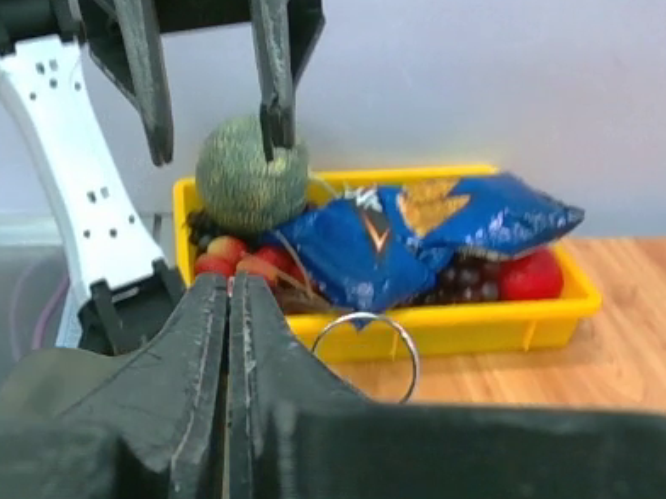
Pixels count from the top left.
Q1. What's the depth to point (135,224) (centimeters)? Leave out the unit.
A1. 50.6

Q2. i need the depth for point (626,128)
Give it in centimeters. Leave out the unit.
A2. 86.0

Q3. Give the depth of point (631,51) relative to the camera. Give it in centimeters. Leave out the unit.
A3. 80.4

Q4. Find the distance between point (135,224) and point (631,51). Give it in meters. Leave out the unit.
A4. 0.574

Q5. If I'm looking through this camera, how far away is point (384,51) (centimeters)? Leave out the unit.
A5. 76.5

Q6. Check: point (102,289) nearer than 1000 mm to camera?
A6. yes

